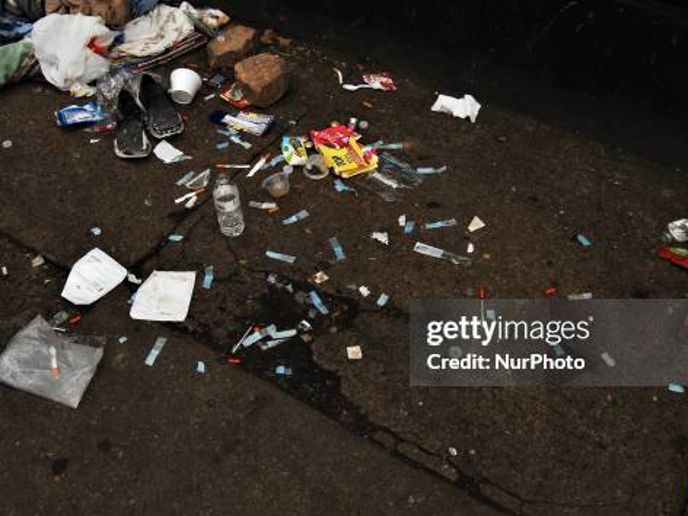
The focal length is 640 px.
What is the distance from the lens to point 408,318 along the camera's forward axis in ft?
10.2

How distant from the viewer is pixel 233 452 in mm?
2650

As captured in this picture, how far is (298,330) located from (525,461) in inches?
44.9

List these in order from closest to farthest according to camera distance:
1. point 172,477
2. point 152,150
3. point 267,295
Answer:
point 172,477 → point 267,295 → point 152,150

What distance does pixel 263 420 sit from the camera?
2744mm

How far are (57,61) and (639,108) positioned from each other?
12.4ft

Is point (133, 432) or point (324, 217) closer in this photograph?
point (133, 432)

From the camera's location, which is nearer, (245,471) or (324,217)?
(245,471)

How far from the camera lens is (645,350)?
9.81ft

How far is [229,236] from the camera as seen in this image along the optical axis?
345 cm

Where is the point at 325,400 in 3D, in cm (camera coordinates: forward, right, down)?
(281, -8, 62)

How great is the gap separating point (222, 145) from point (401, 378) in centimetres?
195

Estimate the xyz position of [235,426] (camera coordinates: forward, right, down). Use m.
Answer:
(2.72, -0.46, 0.71)

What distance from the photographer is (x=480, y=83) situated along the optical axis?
13.9 feet

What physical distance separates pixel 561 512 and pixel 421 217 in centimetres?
164

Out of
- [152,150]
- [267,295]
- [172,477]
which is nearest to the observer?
[172,477]

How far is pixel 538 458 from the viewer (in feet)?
8.71

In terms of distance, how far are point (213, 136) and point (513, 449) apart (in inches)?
102

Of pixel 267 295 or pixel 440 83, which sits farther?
pixel 440 83

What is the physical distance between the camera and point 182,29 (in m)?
4.73

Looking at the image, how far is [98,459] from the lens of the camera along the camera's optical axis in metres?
2.62

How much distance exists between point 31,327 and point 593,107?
3.36 m

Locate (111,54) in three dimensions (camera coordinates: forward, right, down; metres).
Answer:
(4.57, -1.68, -1.47)
